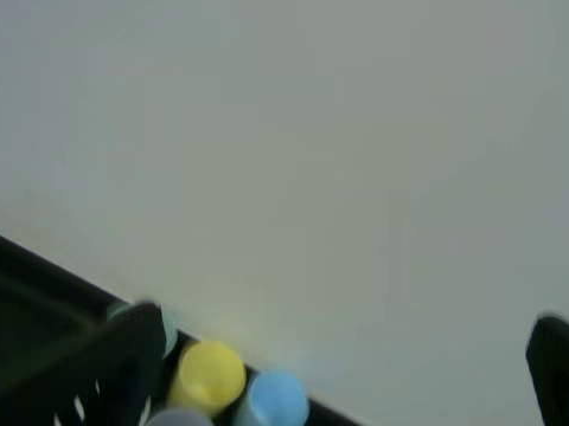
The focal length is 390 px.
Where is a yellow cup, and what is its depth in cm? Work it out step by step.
Position in the image: (209, 378)
Edge pixels: (178, 368), (244, 387)
Span in pixels = √((244 − 178)² + (387 − 368)²) = 69 px
True span ≈ 7.6 cm
Depth = focal length × true span ÷ span in pixels = 390 × 7.6 ÷ 69 = 43.0 cm
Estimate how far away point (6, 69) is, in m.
0.381
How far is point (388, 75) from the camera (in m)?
0.352
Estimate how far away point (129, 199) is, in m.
0.415
